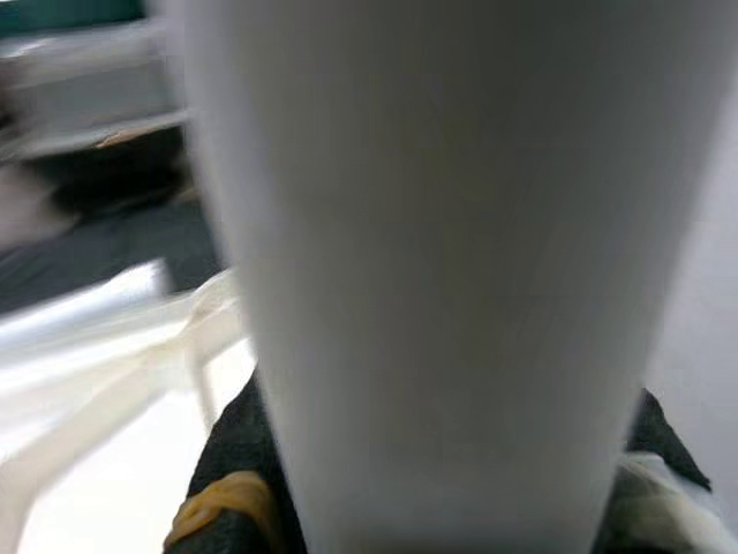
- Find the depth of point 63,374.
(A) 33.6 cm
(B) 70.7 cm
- A
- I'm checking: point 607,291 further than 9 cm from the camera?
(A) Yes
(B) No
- B
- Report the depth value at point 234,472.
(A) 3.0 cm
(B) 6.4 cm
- B
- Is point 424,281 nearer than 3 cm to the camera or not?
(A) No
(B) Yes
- A
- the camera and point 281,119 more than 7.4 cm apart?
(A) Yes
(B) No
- B
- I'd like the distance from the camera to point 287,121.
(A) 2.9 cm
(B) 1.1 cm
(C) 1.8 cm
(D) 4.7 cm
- D
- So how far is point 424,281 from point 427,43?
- 2.3 cm.
